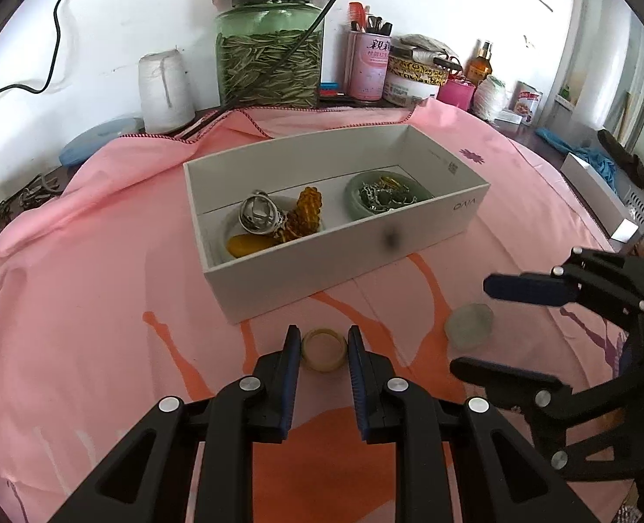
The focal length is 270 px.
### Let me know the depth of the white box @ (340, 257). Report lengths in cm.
13.0 cm

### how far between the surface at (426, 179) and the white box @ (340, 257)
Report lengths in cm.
13.3 cm

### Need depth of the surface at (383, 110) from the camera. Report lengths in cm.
29.6 cm

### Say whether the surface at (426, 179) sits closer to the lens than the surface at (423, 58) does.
yes

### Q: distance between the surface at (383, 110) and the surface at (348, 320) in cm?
28.1 cm

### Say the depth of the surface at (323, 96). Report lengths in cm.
35.7 cm

